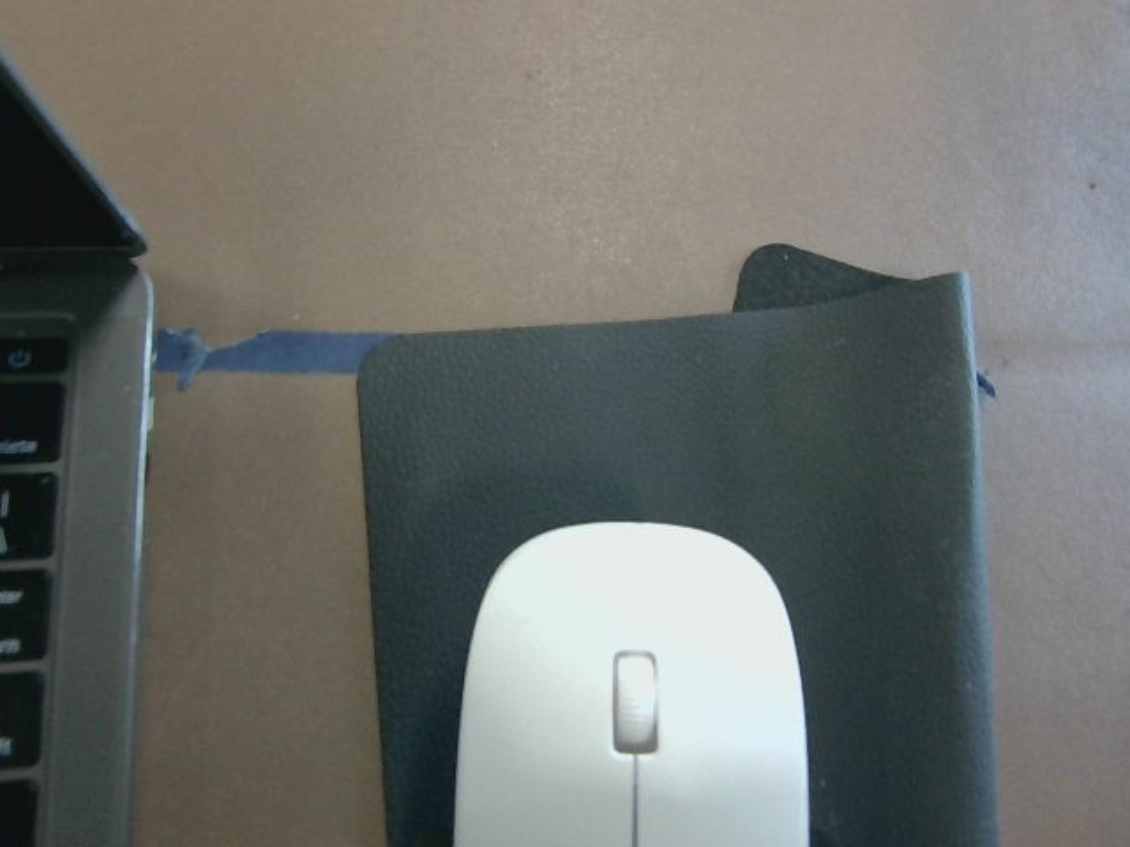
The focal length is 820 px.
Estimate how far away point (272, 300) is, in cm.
18.6
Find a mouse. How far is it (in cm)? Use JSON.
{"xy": [632, 706], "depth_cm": 12.6}
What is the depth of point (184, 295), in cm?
18.3
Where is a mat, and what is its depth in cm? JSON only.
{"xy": [846, 461], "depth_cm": 18.9}
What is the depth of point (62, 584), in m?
0.159
